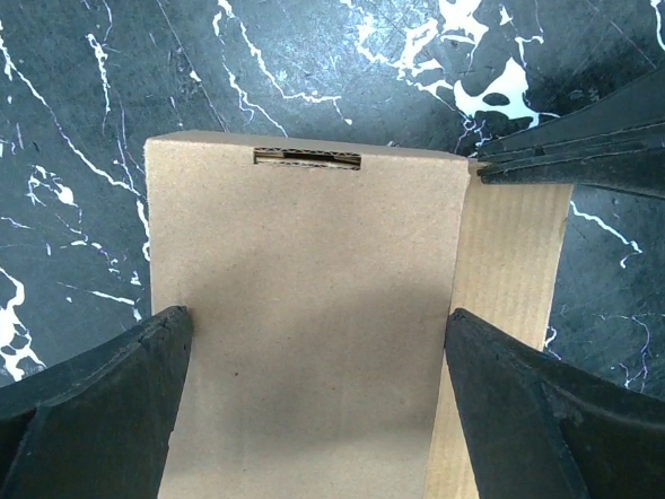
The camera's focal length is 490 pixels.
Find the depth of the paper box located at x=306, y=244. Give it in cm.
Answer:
14.3 cm
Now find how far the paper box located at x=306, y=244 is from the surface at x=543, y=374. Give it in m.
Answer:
0.074 m
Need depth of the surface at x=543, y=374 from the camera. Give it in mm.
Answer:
91 mm
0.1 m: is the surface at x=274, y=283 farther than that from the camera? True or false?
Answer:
True
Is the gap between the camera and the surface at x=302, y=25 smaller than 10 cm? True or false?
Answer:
False
